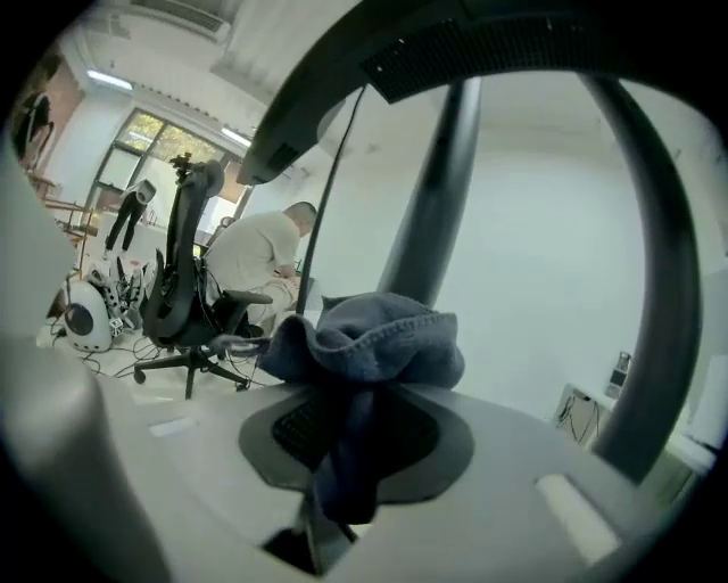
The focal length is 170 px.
Looking through the camera, point (428,367) is about 3.5 inches away.
The depth of point (389,380) is 3.4 inches.
Point (423,350) has a depth from the camera of 3.4 inches.
